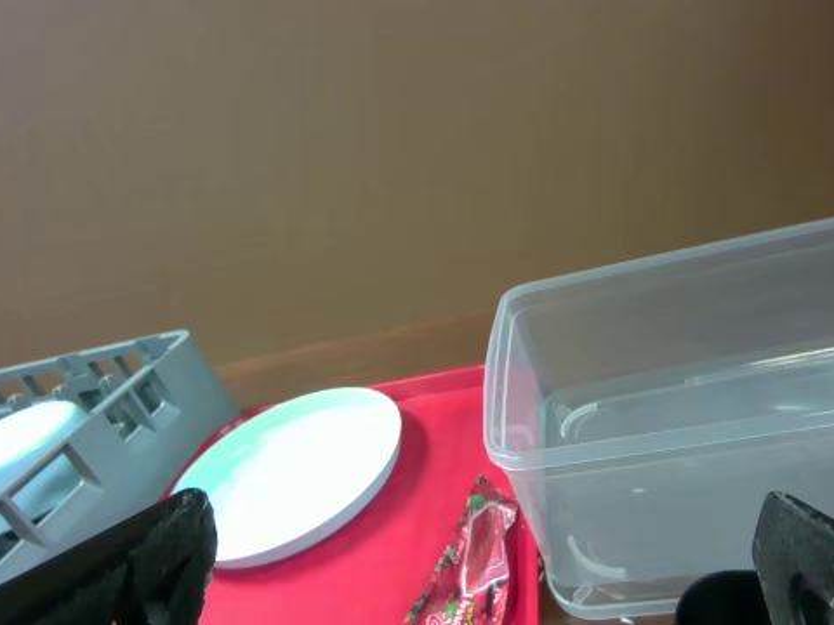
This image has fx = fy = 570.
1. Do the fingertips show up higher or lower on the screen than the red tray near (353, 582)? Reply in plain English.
The fingertips are higher in the image.
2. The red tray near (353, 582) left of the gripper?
Yep
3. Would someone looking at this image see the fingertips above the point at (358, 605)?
Yep.
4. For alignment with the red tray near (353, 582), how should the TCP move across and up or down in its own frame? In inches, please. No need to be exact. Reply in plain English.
The sideways and vertical offset from the gripper's axis to the red tray near (353, 582) is 3 in left and 8 in down.
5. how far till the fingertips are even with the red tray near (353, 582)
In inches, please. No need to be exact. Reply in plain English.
Along where the gripper points, the separation between its tips and the red tray near (353, 582) is 6 in.
